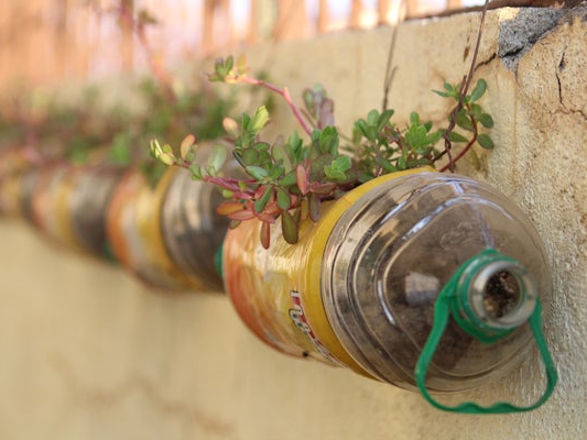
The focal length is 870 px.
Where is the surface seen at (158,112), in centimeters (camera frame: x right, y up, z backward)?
(-23, 18, -147)

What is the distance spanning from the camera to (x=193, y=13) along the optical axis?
1873 millimetres

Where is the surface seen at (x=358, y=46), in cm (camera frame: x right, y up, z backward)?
(9, 23, -118)

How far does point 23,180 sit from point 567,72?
153 centimetres

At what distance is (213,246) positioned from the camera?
1.22m

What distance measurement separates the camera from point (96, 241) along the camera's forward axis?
1.65 metres

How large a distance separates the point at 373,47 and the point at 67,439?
1536mm

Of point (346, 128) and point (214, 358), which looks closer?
point (346, 128)

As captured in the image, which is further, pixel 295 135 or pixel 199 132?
pixel 199 132

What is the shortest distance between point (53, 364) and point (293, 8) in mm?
1340

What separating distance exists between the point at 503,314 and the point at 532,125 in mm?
244

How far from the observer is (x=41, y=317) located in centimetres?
247

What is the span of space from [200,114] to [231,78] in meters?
0.41

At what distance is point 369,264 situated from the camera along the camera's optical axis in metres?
0.72

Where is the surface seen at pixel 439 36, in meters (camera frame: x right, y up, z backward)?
(0.17, 0.21, -1.01)

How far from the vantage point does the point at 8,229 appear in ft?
9.03

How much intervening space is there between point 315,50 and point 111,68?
42.4 inches

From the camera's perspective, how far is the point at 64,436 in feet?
7.50

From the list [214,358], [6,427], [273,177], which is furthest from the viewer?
[6,427]

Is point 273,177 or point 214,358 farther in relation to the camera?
point 214,358

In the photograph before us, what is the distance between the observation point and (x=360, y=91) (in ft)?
3.83

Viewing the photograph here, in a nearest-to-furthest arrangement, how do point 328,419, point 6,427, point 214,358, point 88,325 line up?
1. point 328,419
2. point 214,358
3. point 88,325
4. point 6,427

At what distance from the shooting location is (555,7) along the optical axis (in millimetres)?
878
